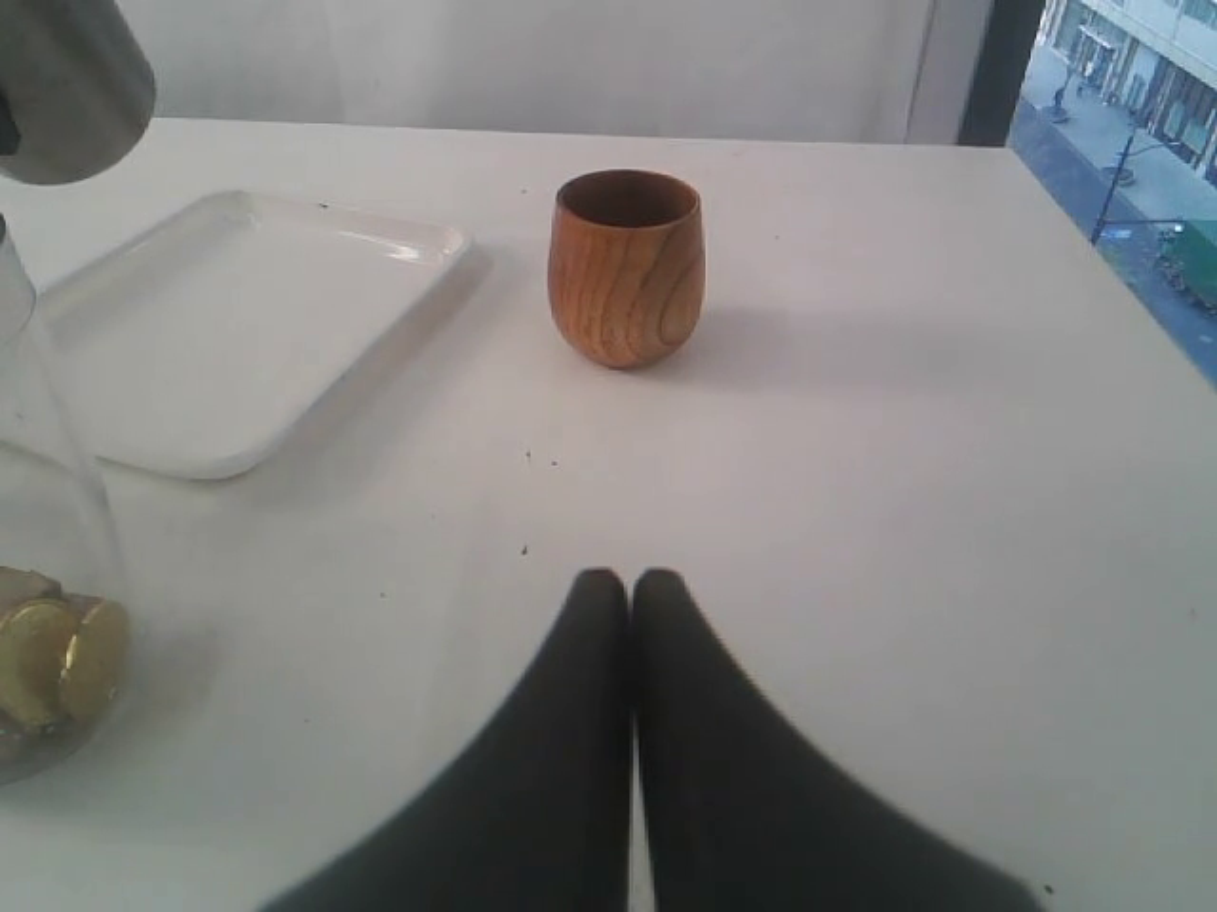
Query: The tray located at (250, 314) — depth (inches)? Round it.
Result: Around 19 inches.
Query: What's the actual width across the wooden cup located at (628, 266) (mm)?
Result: Around 73 millimetres.
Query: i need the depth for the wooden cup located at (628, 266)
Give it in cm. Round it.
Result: Around 42 centimetres.
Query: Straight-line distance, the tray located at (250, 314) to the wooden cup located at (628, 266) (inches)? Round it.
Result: Around 8 inches.
